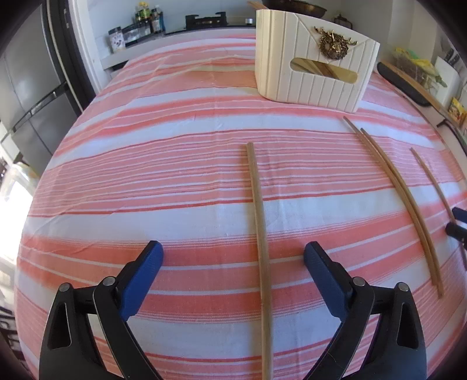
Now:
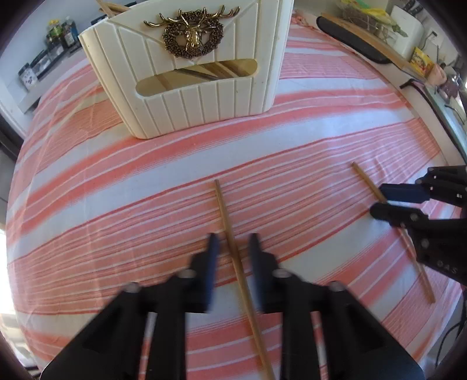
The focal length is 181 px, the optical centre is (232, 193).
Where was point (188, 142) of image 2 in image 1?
[309, 111]
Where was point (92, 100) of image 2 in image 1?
[209, 68]
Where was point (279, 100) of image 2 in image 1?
[359, 110]
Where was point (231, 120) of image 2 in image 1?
[334, 109]
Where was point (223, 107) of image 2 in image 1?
[332, 98]
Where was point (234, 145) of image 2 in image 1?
[339, 122]
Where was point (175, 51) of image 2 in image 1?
[322, 51]
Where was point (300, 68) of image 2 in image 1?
[369, 96]
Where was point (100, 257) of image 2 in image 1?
[230, 155]
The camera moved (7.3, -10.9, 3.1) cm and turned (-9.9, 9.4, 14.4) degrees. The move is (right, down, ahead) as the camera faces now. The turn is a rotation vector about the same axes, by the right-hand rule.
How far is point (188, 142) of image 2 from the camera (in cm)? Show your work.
Match in image 1: (309, 111)
Lens distortion: too large to triangulate
Depth ≈ 15.6 cm
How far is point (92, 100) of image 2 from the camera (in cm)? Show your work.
Match in image 1: (209, 68)
Lens distortion: too large to triangulate
Depth ≈ 19.1 cm
